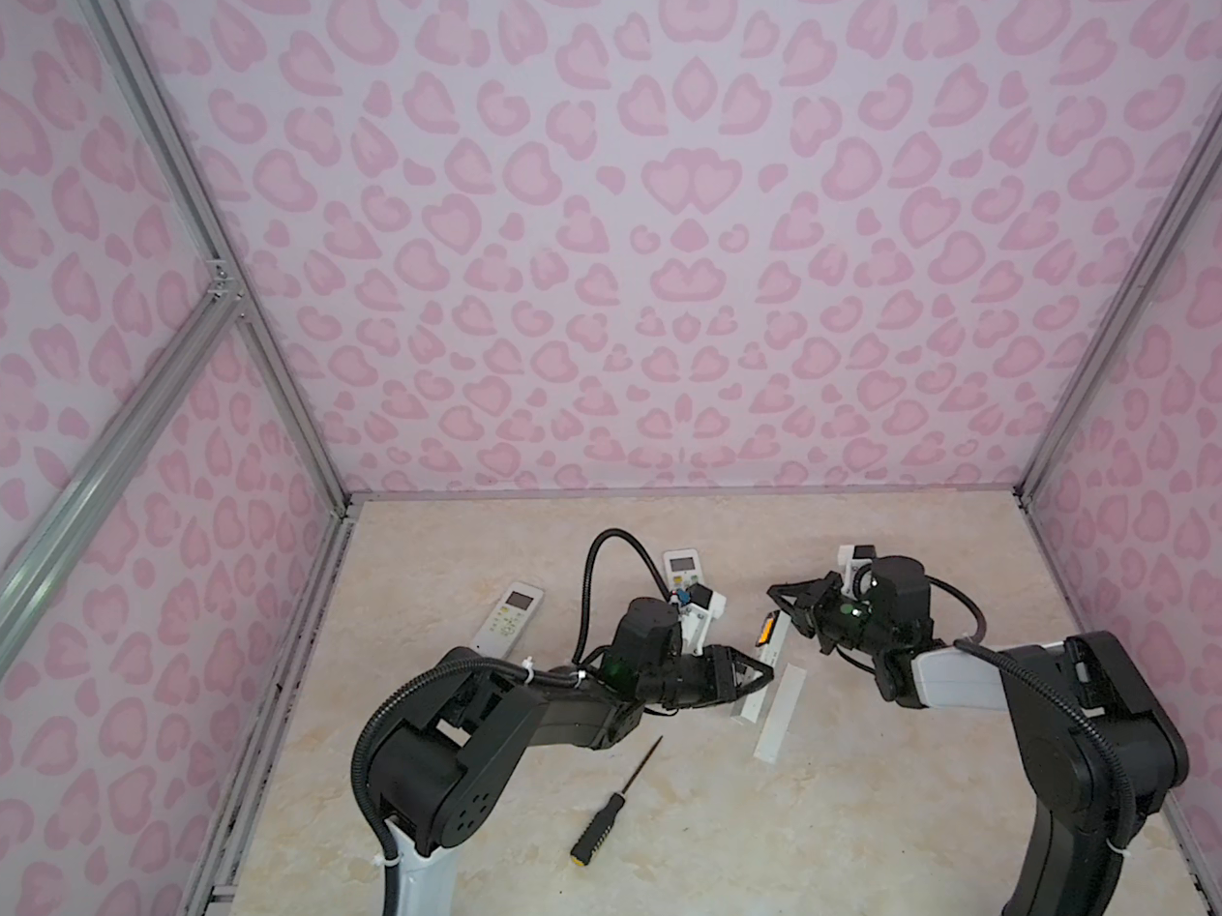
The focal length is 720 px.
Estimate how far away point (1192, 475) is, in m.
0.92
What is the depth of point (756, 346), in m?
1.06
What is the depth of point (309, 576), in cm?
117.2
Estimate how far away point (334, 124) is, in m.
0.83
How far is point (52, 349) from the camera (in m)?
0.69
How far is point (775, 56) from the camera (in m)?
0.79
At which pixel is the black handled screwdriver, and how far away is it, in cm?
(599, 830), 85.4 cm
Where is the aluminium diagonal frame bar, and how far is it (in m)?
(149, 398), 0.775 m
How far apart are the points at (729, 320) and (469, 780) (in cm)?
75.2
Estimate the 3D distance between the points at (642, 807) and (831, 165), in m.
0.81
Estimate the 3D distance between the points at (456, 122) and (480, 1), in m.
0.12
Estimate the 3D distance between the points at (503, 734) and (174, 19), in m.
0.81
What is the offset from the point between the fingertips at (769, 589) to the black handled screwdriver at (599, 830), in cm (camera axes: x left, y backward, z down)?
22.3, 12.8, 27.8
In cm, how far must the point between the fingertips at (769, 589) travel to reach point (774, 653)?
10.5
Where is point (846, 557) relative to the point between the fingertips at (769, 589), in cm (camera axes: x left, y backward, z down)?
-9.5, 3.3, -4.3
